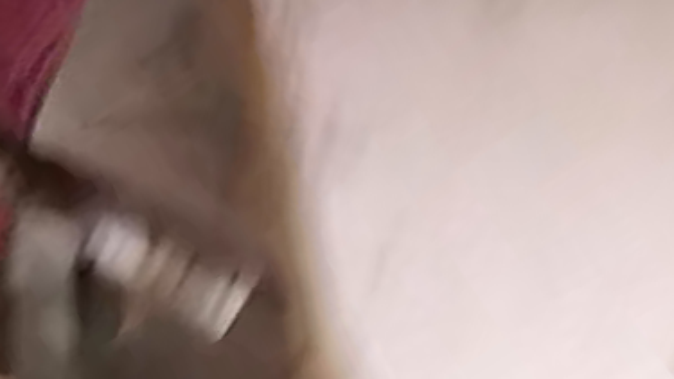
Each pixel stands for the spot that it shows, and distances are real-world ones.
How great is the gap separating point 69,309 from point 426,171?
0.701ft

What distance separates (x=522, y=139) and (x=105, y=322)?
0.230 metres

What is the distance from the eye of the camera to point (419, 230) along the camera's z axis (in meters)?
0.251

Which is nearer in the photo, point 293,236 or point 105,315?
point 293,236

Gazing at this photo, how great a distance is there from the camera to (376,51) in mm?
276

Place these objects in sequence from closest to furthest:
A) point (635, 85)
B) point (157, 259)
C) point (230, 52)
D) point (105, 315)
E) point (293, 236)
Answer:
point (293, 236)
point (635, 85)
point (157, 259)
point (105, 315)
point (230, 52)

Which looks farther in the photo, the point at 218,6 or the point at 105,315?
the point at 218,6

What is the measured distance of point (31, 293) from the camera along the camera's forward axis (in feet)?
1.416

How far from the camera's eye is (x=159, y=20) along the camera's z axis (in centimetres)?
116.2

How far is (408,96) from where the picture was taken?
0.889 feet

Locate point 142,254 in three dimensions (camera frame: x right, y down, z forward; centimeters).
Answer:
(-7.5, 2.5, 39.2)

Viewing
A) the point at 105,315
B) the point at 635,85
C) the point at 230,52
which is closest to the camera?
the point at 635,85

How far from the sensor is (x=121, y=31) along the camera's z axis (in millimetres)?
1161

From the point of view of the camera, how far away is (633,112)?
28.1cm

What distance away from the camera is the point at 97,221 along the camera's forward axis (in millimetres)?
397

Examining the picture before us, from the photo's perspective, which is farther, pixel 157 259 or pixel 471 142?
pixel 157 259

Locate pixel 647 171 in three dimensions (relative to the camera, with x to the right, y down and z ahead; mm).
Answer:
(81, -5, 270)

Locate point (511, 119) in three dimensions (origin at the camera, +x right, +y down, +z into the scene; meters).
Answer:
(0.046, -0.019, 0.275)

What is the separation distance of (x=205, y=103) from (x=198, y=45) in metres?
0.070

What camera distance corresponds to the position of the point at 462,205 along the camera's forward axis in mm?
259

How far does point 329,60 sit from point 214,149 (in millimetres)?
872

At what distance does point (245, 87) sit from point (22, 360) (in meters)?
0.727
